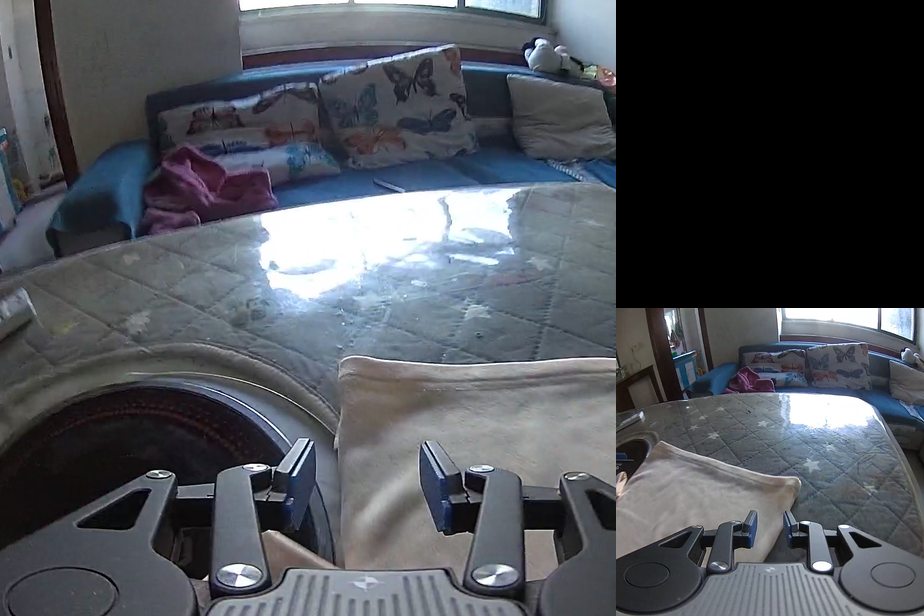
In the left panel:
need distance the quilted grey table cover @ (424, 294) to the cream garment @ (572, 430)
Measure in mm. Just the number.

149

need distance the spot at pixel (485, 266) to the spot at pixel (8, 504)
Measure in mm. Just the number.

385

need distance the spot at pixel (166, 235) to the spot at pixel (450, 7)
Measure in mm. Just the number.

2707

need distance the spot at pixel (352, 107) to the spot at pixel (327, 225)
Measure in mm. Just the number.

1373

